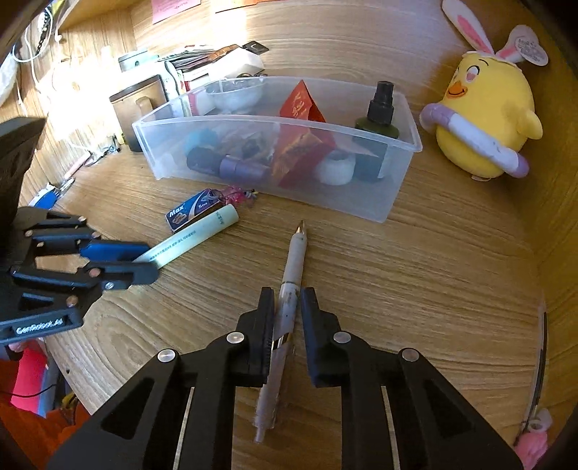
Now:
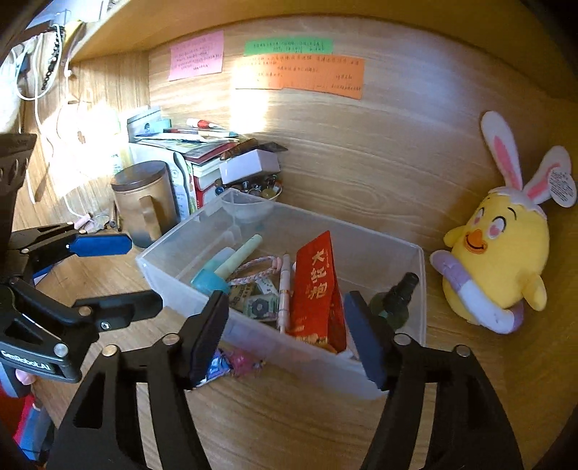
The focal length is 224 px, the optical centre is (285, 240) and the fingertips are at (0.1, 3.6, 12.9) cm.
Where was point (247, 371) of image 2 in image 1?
[239, 204]
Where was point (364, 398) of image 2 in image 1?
[371, 220]
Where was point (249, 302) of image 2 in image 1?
[239, 147]
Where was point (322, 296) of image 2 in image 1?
[301, 115]
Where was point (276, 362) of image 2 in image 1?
[269, 190]
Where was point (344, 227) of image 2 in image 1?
[322, 82]
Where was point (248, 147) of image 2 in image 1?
[232, 49]
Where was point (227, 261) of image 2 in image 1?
[218, 128]
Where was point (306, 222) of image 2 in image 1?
[288, 88]
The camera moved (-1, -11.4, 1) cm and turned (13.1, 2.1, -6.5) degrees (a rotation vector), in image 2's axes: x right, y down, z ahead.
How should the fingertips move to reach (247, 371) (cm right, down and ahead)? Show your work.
In image 1: (239, 204)
Lens distortion: too large to triangulate
Estimated depth ≈ 18.0 cm
Right of the camera ≈ -3.5 cm
Down from the camera ≈ 12.2 cm
Offset = (right, down, depth) - fingertips = (-3.5, 12.2, 18.0) - (0.1, 3.6, 12.9) = (-3.6, 8.6, 5.1) cm
Would the fingertips close on that exact spot? no
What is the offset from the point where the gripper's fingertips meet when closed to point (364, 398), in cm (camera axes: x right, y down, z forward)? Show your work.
In image 1: (371, 220)
Lens distortion: too large to triangulate
Estimated depth ≈ 16.0 cm
Right of the camera ≈ 7.4 cm
Down from the camera ≈ 14.8 cm
Offset = (right, down, depth) - fingertips = (7.4, 14.8, 16.0) - (0.1, 3.6, 12.9) = (7.3, 11.2, 3.1) cm
Would the fingertips close on that exact spot? no
